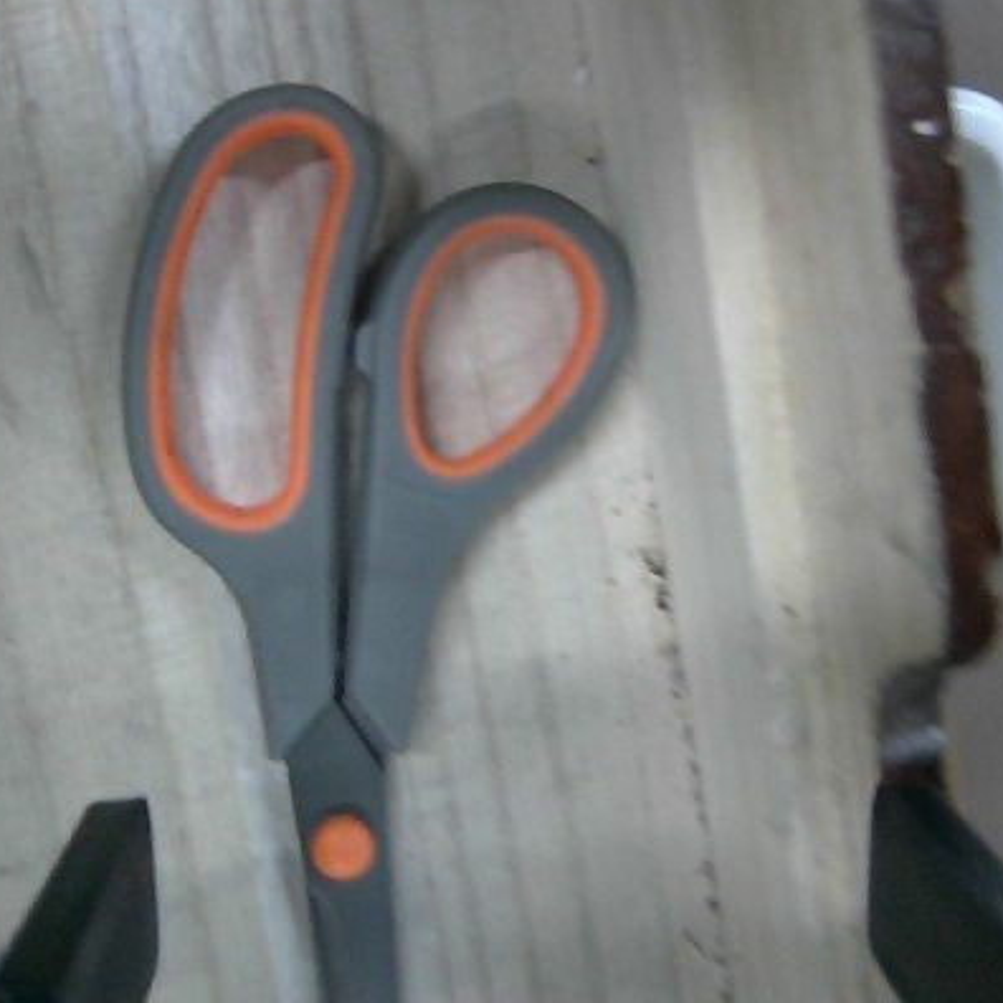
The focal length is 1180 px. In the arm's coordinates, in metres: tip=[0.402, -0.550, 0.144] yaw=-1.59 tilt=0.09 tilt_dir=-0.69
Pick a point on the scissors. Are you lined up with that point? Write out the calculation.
Scissors: pixel (335, 566)
Going straight down, the gripper lands at: (473, 727)
Gap right in the picture ≈ -0.023 m
Gap up in the picture ≈ 0.030 m
Picture right, in the arm's axes = (cos(yaw), sin(yaw)) = (cos(-1.59), sin(-1.59)) = (-0.019, -1.000)
Picture up, in the arm's axes = (-sin(yaw), cos(yaw)) = (1.000, -0.019)
Move = gap right × picture right + gap up × picture up = -0.023 × (-0.019, -1.000) + 0.030 × (1.000, -0.019) = (0.030, 0.022) m
Goal = tip + move = (0.402, -0.550) + (0.030, 0.022) = (0.432, -0.528) m
Distance to move = √(0.030² + 0.022²) = 0.037 m
Lined up (within 0.02 m)? 0.037 ≥ 0.02, so no
